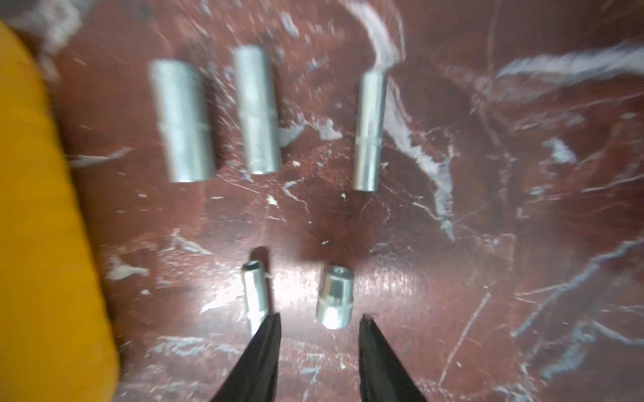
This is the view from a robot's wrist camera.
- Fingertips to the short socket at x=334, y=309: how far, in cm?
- 2.6 centimetres
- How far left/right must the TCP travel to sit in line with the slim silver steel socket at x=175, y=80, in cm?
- Left 5.9 centimetres
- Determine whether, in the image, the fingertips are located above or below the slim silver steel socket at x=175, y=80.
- Below
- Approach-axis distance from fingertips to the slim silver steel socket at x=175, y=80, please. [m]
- 0.040 metres
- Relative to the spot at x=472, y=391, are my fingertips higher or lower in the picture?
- Higher
